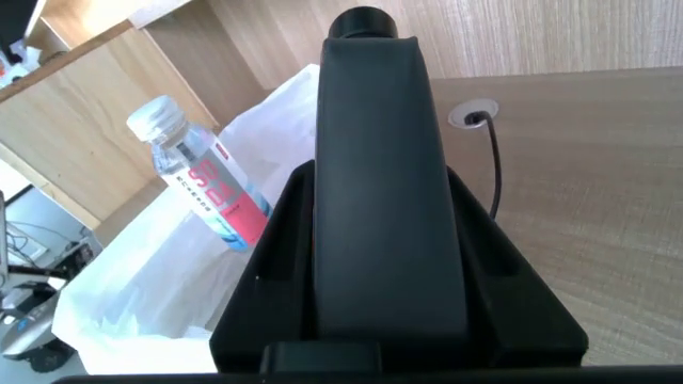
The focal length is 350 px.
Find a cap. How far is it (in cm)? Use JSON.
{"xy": [153, 122], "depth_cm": 26.8}
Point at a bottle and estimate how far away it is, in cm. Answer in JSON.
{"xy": [195, 164], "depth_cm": 28.4}
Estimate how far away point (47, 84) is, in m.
0.59
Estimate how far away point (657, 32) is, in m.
0.30
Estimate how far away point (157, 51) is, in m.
0.69
